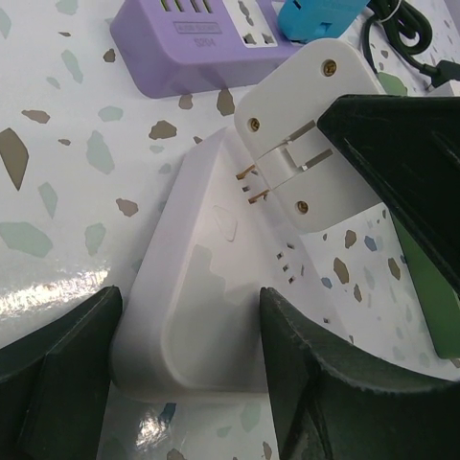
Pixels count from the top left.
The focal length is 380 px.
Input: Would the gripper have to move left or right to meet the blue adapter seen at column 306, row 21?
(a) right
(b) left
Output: a
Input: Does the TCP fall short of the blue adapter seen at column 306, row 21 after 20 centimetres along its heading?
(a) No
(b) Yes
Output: a
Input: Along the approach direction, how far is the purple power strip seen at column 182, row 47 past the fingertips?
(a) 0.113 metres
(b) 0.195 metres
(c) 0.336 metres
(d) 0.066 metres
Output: a
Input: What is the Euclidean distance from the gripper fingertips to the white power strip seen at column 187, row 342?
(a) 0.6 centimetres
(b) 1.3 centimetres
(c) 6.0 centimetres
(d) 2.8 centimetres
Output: d
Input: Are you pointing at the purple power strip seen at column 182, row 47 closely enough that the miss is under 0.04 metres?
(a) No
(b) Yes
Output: a
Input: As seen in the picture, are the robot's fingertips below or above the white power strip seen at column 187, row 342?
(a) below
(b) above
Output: b
